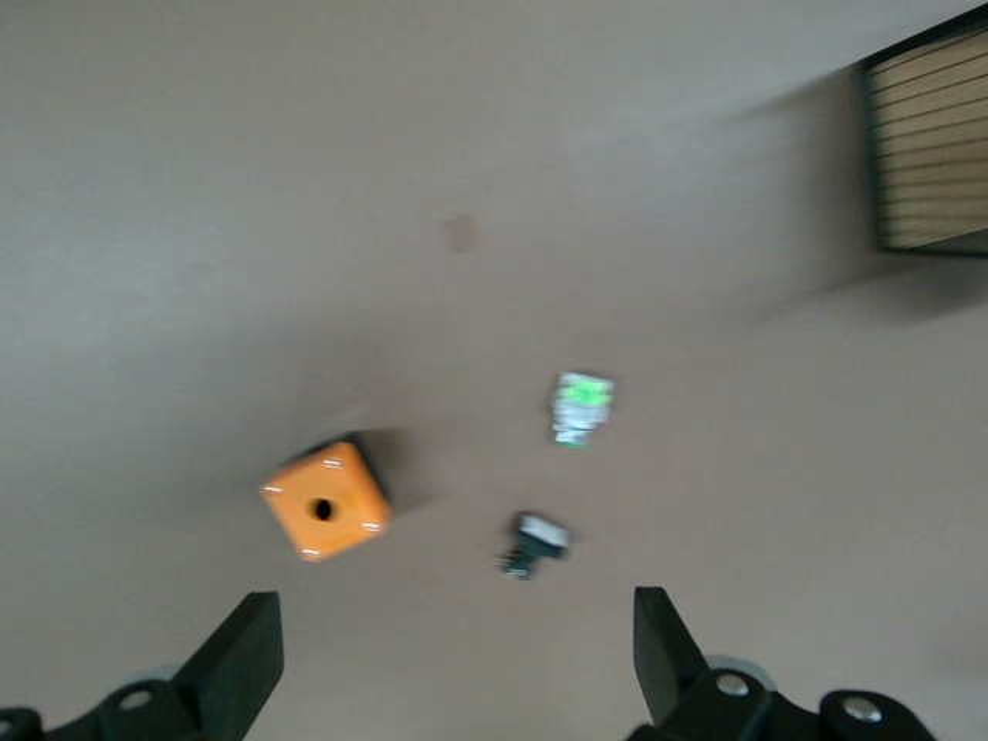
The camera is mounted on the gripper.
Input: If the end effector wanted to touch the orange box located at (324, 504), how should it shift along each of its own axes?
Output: The gripper should go 13.9 centimeters to the left, 7.6 centimeters down and 34.0 centimeters forward.
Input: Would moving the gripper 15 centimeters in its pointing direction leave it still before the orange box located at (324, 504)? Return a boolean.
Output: true
